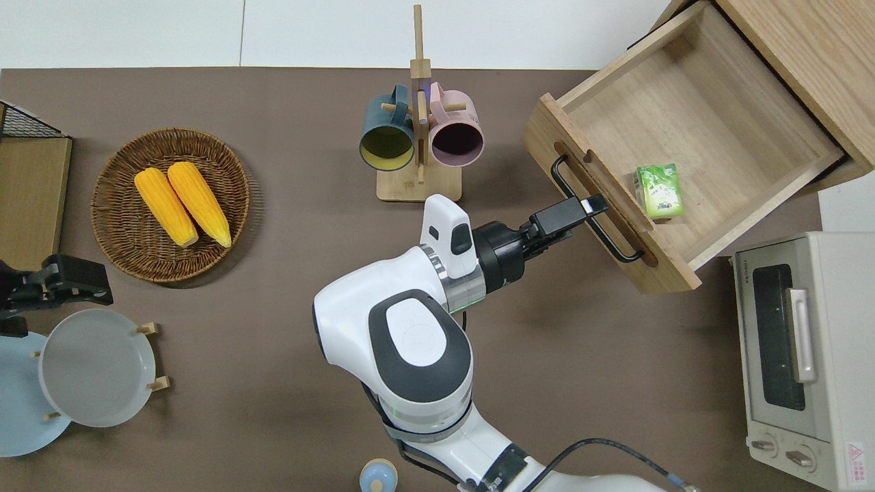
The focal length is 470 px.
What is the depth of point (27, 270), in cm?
42.8
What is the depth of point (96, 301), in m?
0.499
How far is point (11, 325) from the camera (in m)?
0.495
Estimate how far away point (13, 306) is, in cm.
42.7
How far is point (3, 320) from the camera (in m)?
0.487
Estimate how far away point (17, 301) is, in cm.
43.0
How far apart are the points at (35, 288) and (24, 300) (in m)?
0.019
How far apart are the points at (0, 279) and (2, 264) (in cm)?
1.7
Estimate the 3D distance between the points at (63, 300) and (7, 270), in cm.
5.9
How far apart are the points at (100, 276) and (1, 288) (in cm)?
8.4
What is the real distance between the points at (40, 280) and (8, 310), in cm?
3.8
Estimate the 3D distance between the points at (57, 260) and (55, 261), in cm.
0.3
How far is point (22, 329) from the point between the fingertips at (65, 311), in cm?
4.3
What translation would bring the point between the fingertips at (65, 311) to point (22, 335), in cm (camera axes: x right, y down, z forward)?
-3.5, 2.3, -1.4
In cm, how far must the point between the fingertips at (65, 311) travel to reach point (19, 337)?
4.7
